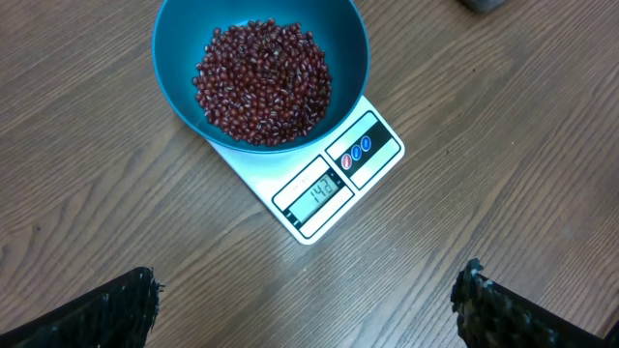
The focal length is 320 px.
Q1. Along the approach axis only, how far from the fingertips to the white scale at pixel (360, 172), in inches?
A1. 8.8 in.

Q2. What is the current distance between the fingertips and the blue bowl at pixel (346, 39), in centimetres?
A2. 24.2 cm.

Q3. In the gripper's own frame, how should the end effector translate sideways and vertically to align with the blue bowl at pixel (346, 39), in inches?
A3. Right: 1.2 in, up: 2.3 in.

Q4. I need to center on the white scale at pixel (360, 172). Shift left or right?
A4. Right.

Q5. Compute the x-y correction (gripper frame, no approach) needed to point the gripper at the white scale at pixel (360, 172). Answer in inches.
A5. Right: 2.0 in, down: 2.7 in.

